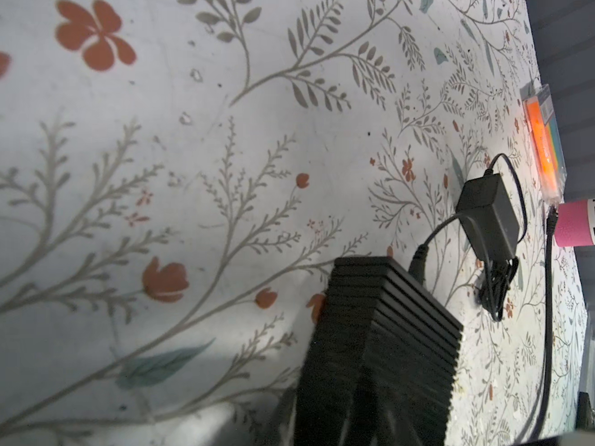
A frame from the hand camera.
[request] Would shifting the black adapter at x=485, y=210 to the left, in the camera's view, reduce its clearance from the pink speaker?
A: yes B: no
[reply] B
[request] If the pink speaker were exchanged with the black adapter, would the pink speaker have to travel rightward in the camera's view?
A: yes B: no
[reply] B
